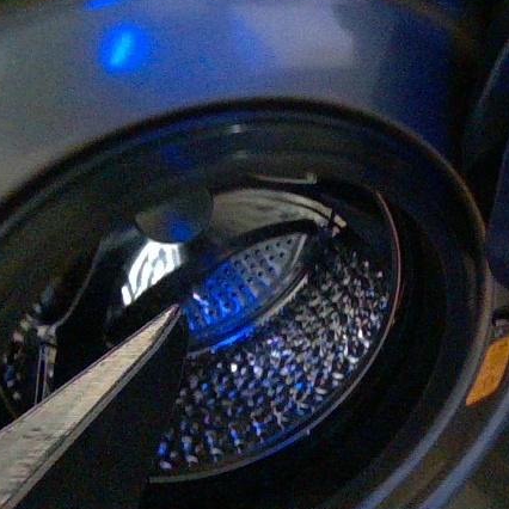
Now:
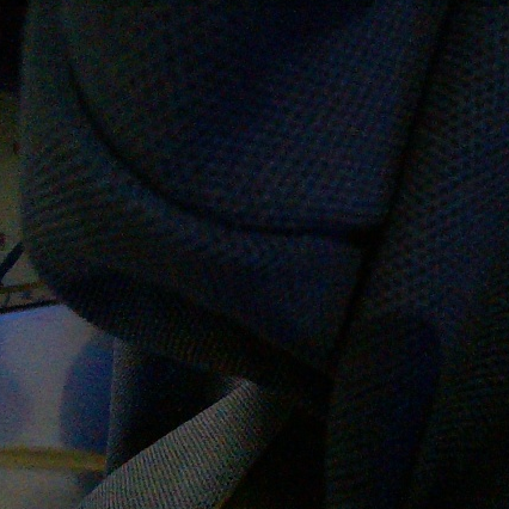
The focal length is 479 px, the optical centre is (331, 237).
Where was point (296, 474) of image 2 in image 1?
on the gripper
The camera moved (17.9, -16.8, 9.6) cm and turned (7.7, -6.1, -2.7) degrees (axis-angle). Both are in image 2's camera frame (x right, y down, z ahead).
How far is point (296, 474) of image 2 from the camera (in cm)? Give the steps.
Same point in image 1: it moves with the camera, so can't triangulate
Depth by eye ≈ 5.8 cm
